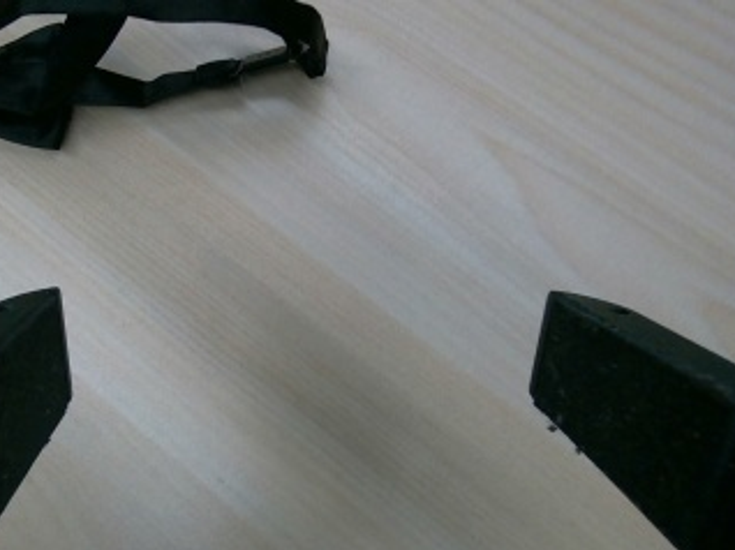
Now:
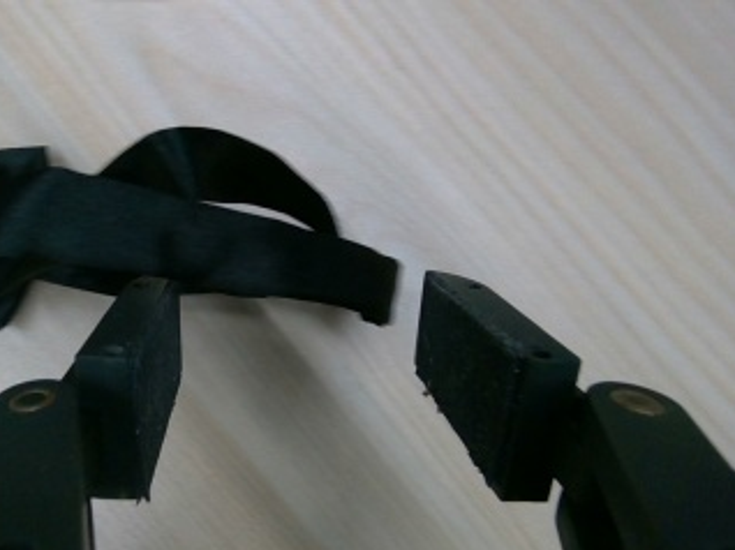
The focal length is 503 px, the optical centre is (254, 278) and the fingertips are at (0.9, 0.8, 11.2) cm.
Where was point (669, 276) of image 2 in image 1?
out of view
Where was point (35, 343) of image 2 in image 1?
[82, 161]
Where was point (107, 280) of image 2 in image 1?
[124, 93]
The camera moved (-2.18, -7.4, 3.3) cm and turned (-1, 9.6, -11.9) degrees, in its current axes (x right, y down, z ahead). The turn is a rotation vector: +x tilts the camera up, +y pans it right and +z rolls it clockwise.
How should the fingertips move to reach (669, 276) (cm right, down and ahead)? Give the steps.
Match in image 1: out of view, so can't triangulate
Estimated depth ≈ 15.7 cm
Right of the camera ≈ 13.1 cm
Down from the camera ≈ -0.1 cm
Offset = (right, down, depth) - fingertips = (13.1, -0.1, 15.7) - (0.9, 0.8, 11.2) = (12.2, -0.9, 4.5) cm
Between the fingers? no
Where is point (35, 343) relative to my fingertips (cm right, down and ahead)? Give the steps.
Match in image 1: (82, 161)
Lens distortion: small
Without the rotation = (82, 161) rotated by (1, -9.6, 11.9) degrees = (13, 98)
Disparity in y = 98 - 343 = -245 px
Pixels from centre = 98 - 278 = -180 px
Depth = (focal length * move down - pixels from centre * move ahead) / disparity = (503 * (-7.4) - (-180) * 3.3) / (-245) = (-3722.2 - (-594)) / (-245) = -3128.2 / (-245) = 12.8 cm
Right of the camera = (x - centre x) * depth / focal length = (35 - 254) * 12.8 / 503 = -5.6 cm
Down from the camera = (y - centre y) * depth / focal length = (343 - 278) * 12.8 / 503 = 1.7 cm
Offset = (right, down, depth) - fingertips = (-5.6, 1.7, 12.8) - (0.9, 0.8, 11.2) = (-6.5, 0.9, 1.6) cm
Between the fingers? no
